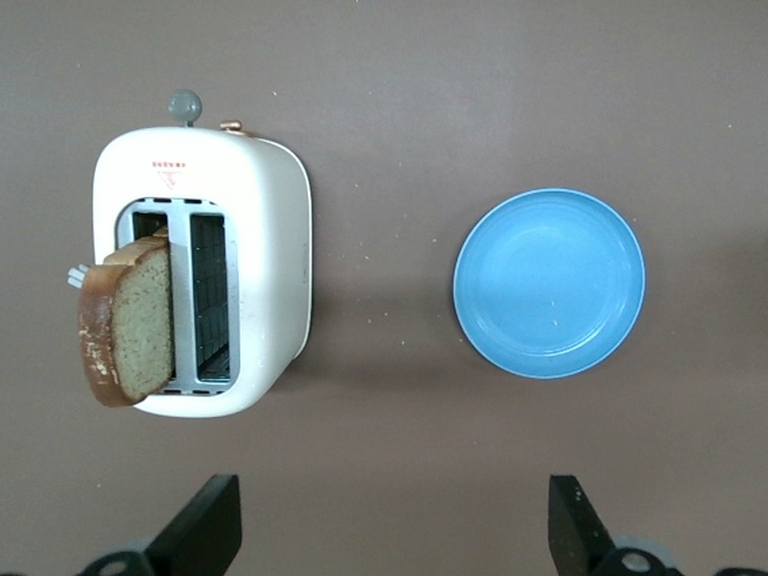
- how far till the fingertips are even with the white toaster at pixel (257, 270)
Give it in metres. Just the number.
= 0.231
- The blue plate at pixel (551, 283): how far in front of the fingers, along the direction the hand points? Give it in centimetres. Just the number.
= 39.4
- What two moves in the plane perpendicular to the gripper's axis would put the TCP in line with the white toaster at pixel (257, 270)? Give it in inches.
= 4.7 to the left, 2.2 up
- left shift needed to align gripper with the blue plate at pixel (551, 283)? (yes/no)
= No
